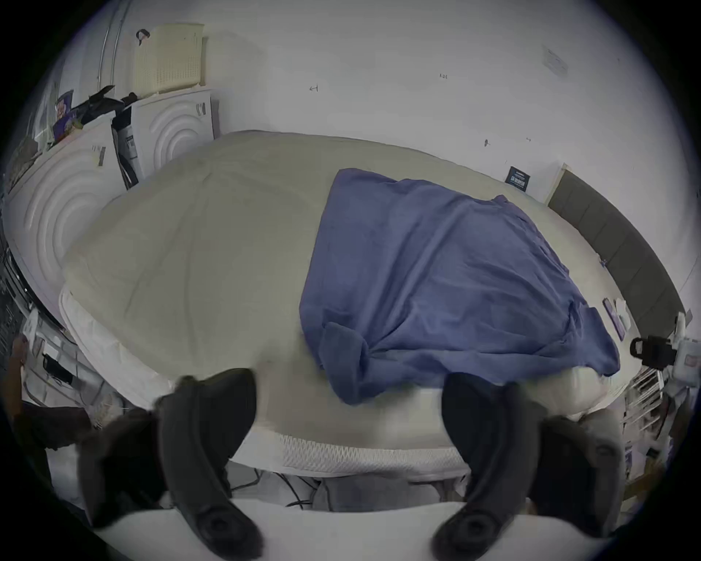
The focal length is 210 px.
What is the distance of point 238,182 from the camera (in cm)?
39.3

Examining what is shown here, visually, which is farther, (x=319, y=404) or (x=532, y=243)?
(x=532, y=243)

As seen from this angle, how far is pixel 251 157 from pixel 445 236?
1.948 ft

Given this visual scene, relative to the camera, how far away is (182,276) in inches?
8.55

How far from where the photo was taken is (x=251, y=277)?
233 millimetres

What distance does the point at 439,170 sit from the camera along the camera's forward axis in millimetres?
690

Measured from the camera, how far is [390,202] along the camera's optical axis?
37.5 cm

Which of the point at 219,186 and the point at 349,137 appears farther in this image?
the point at 349,137

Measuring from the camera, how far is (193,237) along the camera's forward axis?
0.266 metres

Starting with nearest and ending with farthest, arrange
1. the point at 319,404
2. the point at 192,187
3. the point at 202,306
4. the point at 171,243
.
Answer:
the point at 319,404 → the point at 202,306 → the point at 171,243 → the point at 192,187

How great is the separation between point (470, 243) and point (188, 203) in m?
0.564

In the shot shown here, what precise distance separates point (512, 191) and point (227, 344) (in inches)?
51.10

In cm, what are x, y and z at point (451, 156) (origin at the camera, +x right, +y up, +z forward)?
(56.3, 69.9, 94.0)

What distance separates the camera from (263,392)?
0.508 feet

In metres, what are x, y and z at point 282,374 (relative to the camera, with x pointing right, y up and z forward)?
(-0.062, -0.084, 0.169)

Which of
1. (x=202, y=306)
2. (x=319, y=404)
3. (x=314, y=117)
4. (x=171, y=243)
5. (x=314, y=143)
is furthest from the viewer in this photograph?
(x=314, y=117)

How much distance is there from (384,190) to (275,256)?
0.272m

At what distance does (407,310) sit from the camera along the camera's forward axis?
226 millimetres

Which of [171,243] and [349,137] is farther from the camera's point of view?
[349,137]

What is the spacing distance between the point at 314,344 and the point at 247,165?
0.530 metres

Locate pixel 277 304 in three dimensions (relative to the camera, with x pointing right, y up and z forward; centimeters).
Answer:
(-7.9, -2.5, 21.4)

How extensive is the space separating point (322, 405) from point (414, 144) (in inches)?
47.44

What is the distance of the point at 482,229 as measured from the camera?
371mm
